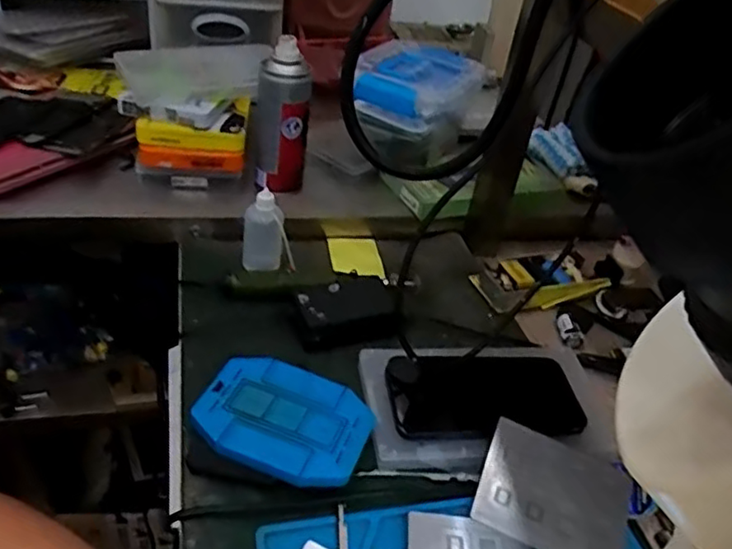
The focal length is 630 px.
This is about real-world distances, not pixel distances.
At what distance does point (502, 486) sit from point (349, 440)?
0.353 feet

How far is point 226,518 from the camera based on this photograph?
0.395 metres

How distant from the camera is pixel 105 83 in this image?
2.540 feet

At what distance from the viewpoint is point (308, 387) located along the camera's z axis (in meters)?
0.463

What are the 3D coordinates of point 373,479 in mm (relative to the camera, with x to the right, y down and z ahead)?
(5, 139, 426)

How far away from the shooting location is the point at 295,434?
1.409 ft

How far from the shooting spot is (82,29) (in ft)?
2.545

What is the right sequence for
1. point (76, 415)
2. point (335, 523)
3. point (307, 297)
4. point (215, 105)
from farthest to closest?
point (76, 415)
point (215, 105)
point (307, 297)
point (335, 523)

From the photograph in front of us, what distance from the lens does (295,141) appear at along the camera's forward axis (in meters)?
0.622

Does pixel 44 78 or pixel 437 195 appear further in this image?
pixel 44 78

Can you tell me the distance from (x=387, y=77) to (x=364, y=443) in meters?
0.399

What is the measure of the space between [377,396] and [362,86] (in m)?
0.350

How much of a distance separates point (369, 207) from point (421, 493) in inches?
12.88

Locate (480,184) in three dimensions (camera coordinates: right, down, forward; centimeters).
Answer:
(11.8, -9.3, 64.7)

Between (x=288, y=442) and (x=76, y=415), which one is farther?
(x=76, y=415)

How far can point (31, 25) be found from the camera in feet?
2.509

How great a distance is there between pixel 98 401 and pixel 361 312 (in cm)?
38.8

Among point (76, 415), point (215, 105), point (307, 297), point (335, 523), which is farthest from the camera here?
point (76, 415)

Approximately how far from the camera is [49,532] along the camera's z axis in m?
0.326

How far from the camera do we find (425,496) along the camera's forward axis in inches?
16.72

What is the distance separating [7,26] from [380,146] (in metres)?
0.493

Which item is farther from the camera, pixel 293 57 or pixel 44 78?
pixel 44 78

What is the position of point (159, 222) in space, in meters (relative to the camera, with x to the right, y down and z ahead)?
(-0.198, -0.049, 0.601)
